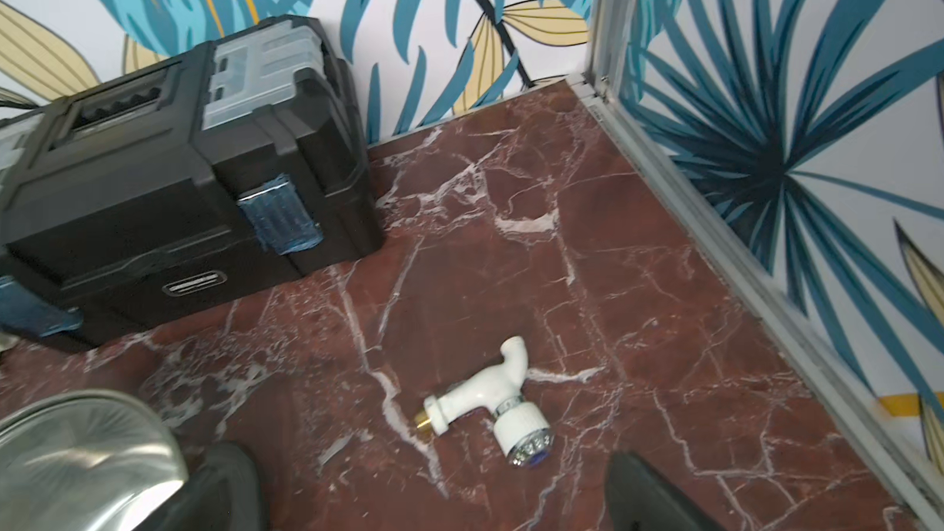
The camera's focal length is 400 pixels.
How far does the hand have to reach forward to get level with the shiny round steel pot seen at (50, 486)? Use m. 0.135 m
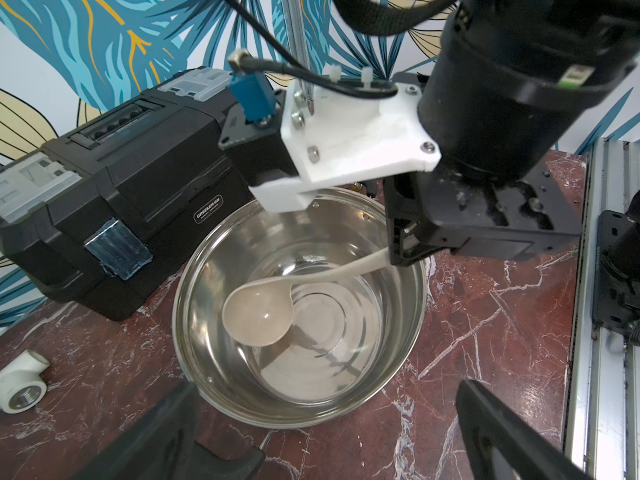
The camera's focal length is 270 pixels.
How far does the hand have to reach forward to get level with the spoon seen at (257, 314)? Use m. 0.195 m
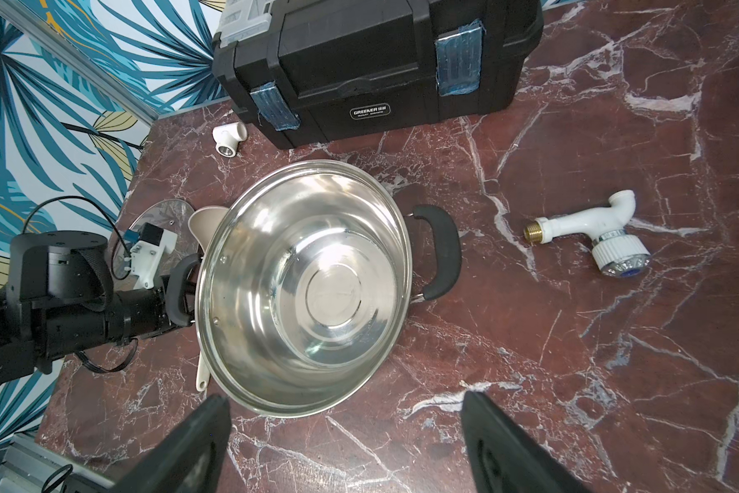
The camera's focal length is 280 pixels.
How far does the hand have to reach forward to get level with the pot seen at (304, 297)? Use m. 0.281 m
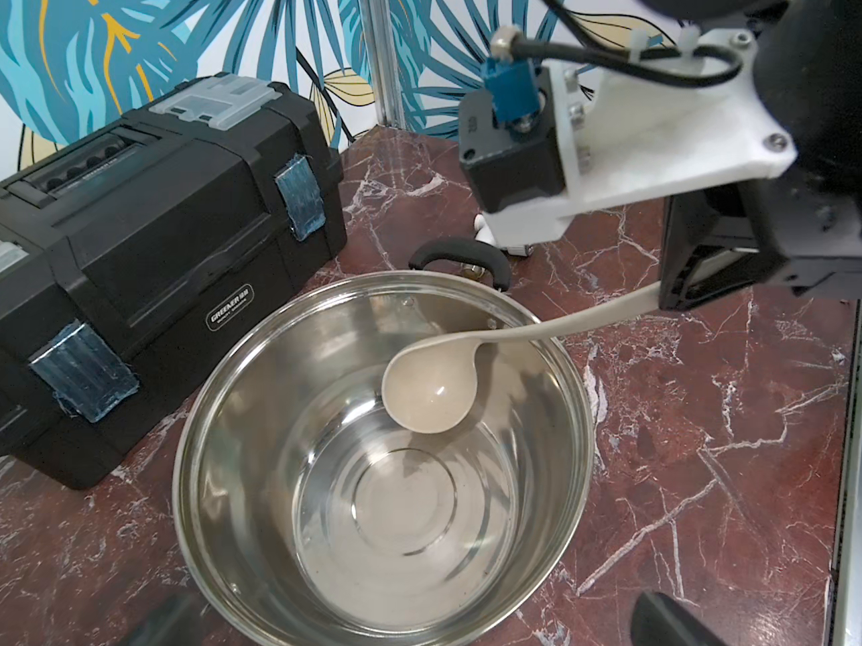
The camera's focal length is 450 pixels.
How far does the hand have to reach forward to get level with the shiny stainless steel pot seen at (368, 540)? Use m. 0.196 m
